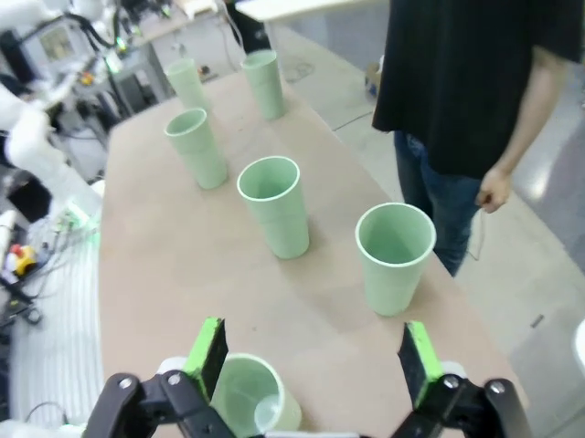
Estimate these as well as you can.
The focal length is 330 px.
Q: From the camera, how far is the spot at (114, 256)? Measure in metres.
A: 0.646 m
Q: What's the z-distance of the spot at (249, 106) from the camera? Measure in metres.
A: 0.894 m
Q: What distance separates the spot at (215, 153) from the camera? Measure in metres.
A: 0.653 m
